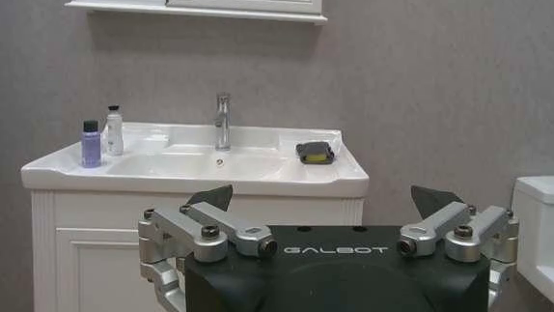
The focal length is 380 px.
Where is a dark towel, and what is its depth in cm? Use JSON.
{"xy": [316, 152], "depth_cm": 116.6}
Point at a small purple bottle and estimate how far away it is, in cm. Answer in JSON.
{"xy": [92, 145], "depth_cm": 98.4}
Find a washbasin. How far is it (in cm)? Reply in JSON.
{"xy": [194, 179], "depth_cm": 85.6}
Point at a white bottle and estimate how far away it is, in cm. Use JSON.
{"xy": [114, 130], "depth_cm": 111.2}
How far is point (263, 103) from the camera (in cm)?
132.7
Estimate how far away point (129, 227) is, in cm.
87.0
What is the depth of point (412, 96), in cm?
136.3
